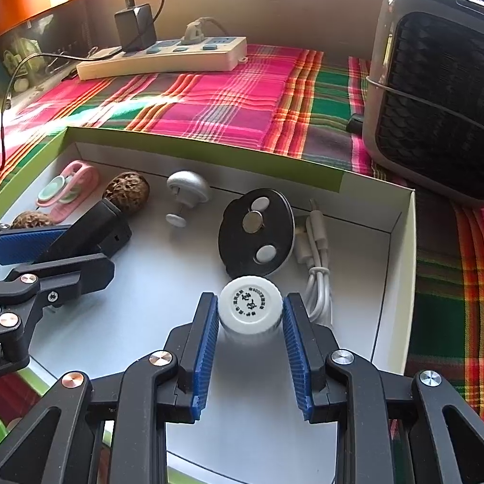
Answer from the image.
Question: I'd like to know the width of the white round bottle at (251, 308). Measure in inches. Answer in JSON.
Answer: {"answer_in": 1}

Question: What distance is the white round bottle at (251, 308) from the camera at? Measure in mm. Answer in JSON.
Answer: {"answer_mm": 114}

